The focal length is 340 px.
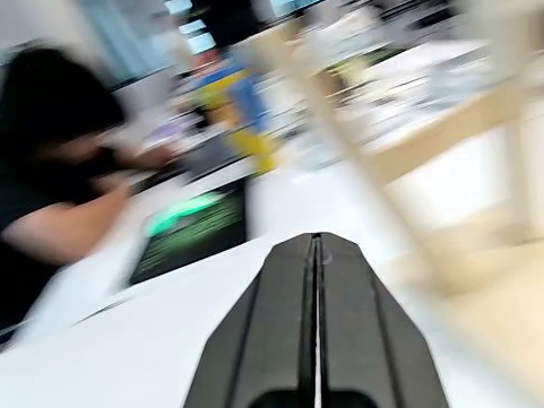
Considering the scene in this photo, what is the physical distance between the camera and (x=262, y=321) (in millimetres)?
64

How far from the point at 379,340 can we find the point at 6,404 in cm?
52.9

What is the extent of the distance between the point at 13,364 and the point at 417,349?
0.601 metres

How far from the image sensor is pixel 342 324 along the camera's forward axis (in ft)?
0.200

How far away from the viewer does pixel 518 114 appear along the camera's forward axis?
7.88 inches

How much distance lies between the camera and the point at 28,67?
2.724ft

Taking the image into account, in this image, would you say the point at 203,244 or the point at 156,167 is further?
the point at 156,167

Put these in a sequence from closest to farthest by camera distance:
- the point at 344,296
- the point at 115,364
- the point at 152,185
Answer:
the point at 344,296 → the point at 115,364 → the point at 152,185

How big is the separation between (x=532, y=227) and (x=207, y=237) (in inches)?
17.98

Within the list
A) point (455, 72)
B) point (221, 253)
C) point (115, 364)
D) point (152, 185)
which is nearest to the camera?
point (115, 364)

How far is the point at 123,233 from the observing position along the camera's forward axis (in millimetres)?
768

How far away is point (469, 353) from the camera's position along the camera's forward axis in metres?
0.230

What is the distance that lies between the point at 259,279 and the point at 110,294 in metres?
0.554

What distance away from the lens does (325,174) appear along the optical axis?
611mm

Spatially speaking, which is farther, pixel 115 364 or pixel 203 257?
pixel 203 257

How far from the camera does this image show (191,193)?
816mm

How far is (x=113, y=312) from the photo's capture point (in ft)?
1.645

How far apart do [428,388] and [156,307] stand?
18.16 inches

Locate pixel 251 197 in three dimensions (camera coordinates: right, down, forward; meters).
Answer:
(-0.038, -0.012, 0.661)

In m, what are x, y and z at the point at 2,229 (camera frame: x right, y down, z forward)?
(-0.532, 0.054, 0.750)

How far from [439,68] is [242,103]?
385 mm

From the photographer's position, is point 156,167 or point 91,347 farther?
point 156,167

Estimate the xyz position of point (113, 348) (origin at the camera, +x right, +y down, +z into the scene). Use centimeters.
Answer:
(-18.7, 17.3, 42.8)
